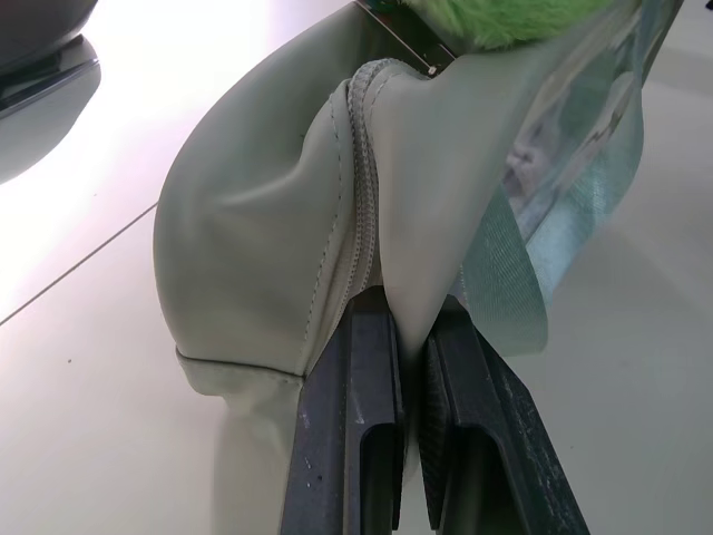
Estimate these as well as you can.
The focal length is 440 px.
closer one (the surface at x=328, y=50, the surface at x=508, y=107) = surface at x=508, y=107
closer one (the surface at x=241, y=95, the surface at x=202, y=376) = surface at x=241, y=95
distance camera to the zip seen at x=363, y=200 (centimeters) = 9.5
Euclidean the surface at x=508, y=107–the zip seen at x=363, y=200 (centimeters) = 3.4
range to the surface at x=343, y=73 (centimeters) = 11.5
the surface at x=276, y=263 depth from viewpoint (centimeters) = 10.5
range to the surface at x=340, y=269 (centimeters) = 10.2
